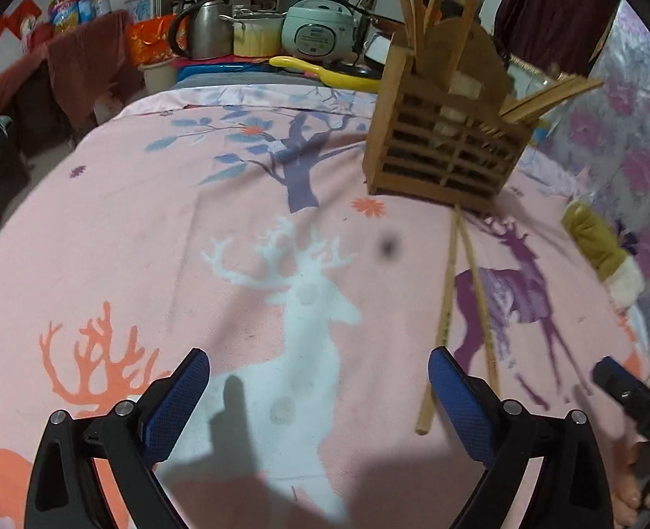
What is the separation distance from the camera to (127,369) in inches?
4.38

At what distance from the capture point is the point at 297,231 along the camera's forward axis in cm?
19.5

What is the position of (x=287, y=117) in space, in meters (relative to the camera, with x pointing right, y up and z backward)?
(-0.050, 0.199, -0.330)

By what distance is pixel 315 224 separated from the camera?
0.20m

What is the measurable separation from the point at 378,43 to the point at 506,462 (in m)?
0.92

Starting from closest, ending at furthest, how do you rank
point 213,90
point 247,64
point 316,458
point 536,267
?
point 316,458, point 536,267, point 213,90, point 247,64

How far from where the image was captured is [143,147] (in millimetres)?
246

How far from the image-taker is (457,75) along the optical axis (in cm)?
19.6

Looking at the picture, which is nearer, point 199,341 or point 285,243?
point 199,341

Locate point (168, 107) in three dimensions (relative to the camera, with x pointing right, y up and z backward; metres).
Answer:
(-0.251, 0.257, -0.335)

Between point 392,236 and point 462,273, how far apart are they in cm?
6.5

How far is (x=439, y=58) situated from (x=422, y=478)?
271 mm

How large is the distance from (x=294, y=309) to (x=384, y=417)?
80 millimetres

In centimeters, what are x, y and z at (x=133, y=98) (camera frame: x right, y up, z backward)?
(-139.6, 123.9, -135.7)

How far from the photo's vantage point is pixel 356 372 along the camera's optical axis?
14.0 centimetres

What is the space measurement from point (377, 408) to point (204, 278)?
126 mm

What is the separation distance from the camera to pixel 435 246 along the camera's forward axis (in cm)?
21.5

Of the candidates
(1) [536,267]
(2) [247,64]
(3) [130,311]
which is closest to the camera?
(3) [130,311]

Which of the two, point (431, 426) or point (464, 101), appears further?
point (464, 101)

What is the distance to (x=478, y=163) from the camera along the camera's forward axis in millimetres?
222

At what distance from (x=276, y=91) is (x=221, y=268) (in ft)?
1.17

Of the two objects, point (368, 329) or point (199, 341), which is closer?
point (199, 341)

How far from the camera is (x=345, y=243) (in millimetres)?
197
